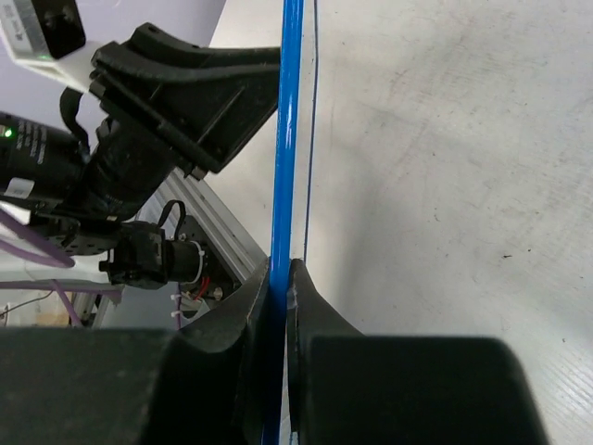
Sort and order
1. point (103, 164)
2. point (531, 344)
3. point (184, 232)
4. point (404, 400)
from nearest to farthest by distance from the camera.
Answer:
point (404, 400)
point (531, 344)
point (103, 164)
point (184, 232)

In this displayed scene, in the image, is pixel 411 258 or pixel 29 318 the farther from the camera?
pixel 29 318

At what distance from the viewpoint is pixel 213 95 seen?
9.05 inches

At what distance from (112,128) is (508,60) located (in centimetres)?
30.7

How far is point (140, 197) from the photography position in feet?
0.985

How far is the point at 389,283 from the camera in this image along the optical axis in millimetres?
334

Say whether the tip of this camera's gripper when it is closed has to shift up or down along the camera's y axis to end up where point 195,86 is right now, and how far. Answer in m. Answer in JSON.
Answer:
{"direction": "up", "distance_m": 0.105}

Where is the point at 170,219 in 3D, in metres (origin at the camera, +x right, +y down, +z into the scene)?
(-0.242, -0.017, 0.692)

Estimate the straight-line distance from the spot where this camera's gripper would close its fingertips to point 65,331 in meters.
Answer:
0.115

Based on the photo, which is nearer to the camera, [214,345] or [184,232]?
[214,345]

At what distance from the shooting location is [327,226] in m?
0.399

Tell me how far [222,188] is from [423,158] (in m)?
0.333

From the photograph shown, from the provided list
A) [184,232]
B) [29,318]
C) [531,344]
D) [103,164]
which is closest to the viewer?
[531,344]

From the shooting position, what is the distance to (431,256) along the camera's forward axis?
0.308 m

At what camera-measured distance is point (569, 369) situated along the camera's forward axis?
0.231 meters

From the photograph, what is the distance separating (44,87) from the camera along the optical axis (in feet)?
1.960

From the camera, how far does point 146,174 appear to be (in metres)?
0.279

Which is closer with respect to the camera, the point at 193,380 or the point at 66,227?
the point at 193,380

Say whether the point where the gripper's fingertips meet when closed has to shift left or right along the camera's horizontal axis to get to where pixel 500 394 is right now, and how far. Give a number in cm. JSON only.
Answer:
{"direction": "right", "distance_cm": 2.4}

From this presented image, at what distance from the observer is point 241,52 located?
25.3cm

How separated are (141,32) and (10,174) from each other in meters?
0.134

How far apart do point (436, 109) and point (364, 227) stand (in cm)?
12.6

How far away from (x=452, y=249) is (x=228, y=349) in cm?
27.1

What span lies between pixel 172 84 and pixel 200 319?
18.3cm

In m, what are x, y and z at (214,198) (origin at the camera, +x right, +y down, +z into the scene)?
(-0.132, -0.047, 0.584)

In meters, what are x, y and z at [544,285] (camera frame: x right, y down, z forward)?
(0.170, 0.039, 0.247)

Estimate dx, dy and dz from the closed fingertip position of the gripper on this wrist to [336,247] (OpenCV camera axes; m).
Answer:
(0.049, 0.004, 0.235)
